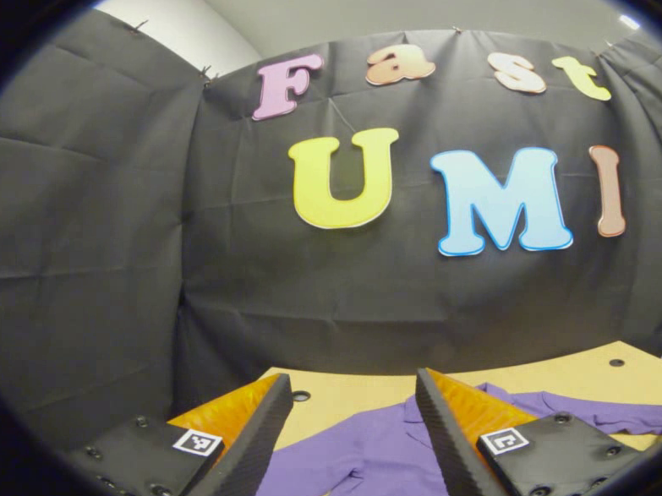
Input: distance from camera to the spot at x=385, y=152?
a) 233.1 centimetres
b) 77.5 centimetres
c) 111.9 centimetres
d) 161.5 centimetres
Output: b
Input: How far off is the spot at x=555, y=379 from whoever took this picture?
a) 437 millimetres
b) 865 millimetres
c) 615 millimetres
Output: a
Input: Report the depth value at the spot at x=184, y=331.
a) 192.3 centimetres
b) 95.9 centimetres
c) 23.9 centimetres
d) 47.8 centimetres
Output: b
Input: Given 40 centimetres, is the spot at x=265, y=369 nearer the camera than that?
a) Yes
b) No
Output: b
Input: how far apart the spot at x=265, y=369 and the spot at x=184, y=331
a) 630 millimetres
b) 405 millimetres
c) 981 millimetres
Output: b
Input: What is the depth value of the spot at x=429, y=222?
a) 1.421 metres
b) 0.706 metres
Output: b
